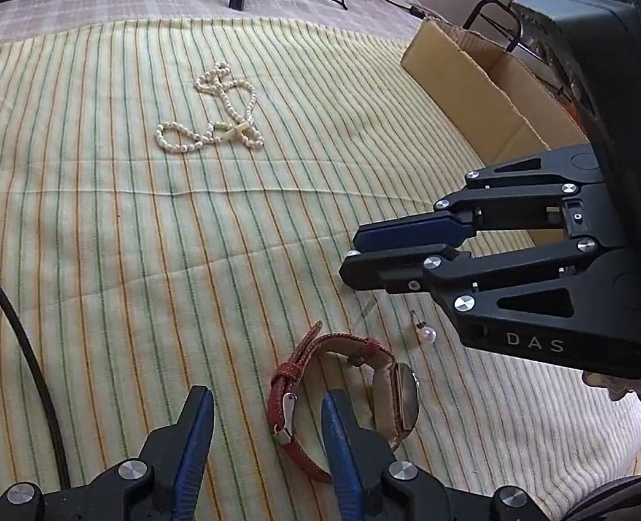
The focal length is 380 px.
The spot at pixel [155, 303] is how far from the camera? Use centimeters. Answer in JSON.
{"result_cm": 13.8}
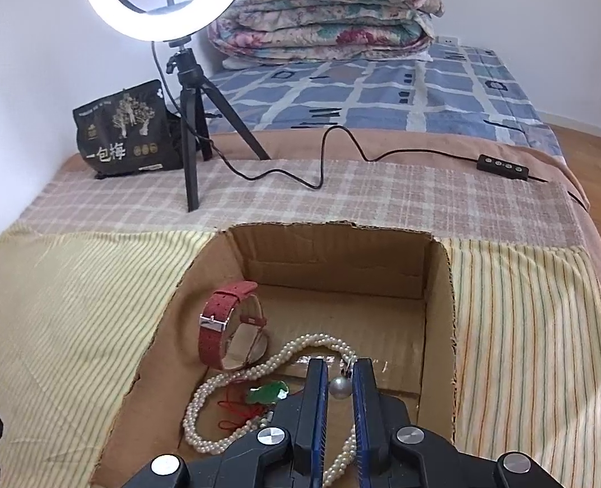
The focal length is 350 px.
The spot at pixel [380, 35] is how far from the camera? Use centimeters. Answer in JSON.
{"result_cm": 88.6}
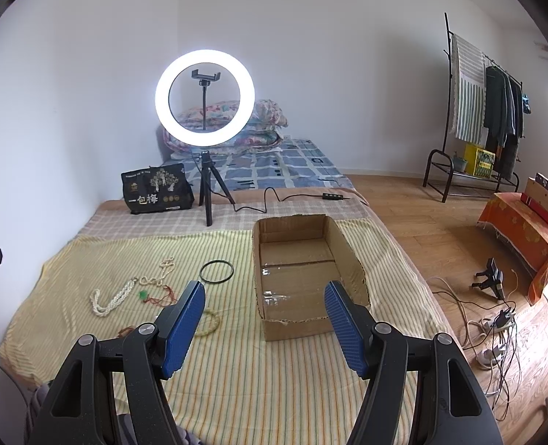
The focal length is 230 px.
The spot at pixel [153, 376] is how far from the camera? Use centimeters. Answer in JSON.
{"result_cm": 4.9}
